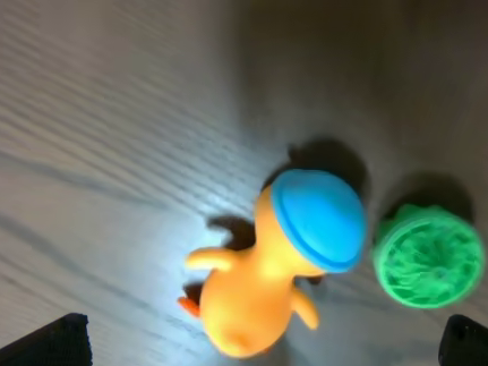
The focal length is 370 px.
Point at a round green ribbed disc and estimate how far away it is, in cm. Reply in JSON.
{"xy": [429, 260], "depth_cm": 18.2}
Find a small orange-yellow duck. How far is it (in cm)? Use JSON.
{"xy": [310, 228], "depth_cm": 15.8}
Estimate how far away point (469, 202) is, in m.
0.20
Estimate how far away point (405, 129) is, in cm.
18.7
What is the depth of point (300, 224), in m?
0.16
